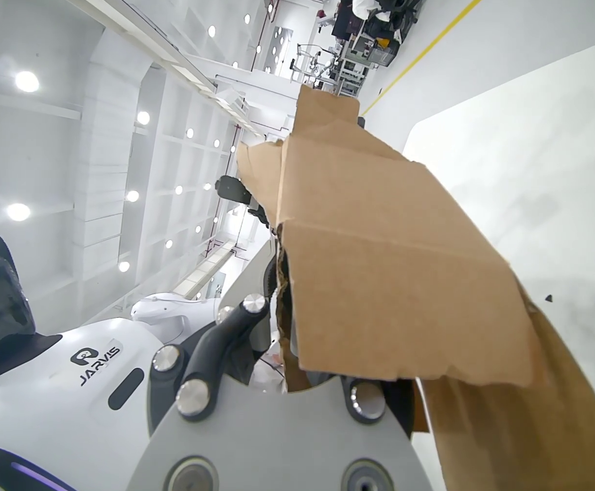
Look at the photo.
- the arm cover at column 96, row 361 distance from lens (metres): 0.3
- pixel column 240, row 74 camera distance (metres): 4.1
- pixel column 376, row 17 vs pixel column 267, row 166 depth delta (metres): 2.0
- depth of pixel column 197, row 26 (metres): 3.8
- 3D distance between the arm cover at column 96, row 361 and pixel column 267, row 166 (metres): 0.4
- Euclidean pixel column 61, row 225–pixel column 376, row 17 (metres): 5.2
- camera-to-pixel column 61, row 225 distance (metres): 3.4
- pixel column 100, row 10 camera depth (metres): 2.5
